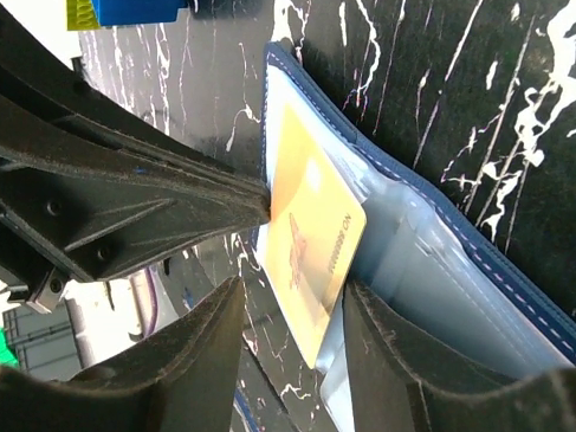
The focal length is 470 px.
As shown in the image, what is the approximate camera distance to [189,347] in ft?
0.290

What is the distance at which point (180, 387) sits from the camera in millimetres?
70

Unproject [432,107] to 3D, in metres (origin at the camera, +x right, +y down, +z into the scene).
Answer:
(0.034, -0.026, 0.109)

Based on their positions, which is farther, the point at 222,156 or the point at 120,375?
the point at 222,156

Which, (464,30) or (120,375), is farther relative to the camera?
(464,30)

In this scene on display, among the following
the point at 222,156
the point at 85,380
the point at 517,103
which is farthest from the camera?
the point at 222,156

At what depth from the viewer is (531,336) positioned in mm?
97

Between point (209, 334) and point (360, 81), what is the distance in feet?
0.262

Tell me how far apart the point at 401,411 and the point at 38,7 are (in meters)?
0.723

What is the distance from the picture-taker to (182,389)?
0.070 meters

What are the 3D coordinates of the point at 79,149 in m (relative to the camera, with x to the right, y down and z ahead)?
(-0.071, -0.023, 0.160)

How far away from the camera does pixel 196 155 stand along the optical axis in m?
0.178

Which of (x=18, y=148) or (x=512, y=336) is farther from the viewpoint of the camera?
(x=18, y=148)

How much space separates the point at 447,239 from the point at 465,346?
0.092 ft

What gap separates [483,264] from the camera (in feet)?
0.338

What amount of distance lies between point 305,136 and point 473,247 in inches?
2.39

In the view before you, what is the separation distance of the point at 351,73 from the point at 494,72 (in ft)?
0.158

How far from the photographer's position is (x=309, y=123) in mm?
138

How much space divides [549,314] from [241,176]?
119 millimetres

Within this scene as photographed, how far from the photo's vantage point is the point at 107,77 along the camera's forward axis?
1.642 feet

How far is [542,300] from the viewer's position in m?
0.093

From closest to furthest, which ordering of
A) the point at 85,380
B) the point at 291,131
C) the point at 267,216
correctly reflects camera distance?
the point at 85,380 → the point at 291,131 → the point at 267,216

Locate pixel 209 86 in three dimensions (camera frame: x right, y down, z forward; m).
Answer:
(-0.039, -0.065, 0.236)
